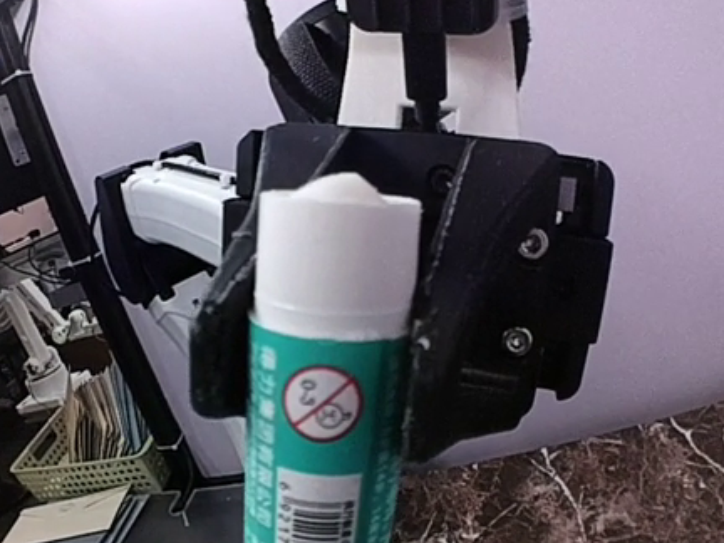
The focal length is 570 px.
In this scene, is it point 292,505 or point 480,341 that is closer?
point 292,505

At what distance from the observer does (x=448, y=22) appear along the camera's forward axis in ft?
0.415

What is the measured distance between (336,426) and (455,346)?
18 mm

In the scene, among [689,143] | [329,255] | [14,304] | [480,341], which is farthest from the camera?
[14,304]

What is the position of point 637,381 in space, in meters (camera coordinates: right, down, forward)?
(0.339, 0.126, 0.641)

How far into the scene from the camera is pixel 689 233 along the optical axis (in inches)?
23.14

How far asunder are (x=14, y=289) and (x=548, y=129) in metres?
1.117

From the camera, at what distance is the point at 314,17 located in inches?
8.14

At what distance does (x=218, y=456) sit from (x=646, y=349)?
1.892 feet

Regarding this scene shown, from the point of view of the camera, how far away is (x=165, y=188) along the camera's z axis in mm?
382

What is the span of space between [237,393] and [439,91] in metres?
0.098

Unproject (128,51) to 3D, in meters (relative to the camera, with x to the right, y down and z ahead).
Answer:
(-0.258, -0.257, 0.585)

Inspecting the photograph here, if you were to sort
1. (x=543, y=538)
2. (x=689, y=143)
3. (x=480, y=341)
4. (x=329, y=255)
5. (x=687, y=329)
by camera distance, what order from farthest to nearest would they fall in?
(x=687, y=329) > (x=689, y=143) > (x=543, y=538) > (x=480, y=341) > (x=329, y=255)

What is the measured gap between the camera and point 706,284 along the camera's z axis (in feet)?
1.969

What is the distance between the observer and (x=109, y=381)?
2.921ft

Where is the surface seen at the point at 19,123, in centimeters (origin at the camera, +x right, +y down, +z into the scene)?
(-41.4, -19.1, 60.3)

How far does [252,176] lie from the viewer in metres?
0.152

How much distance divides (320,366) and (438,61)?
97mm

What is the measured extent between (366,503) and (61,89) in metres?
0.688

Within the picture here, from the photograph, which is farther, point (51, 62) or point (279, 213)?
point (51, 62)

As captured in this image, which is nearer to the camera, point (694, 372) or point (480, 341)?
point (480, 341)

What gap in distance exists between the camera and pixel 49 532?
0.676 meters

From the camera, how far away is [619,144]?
0.570m
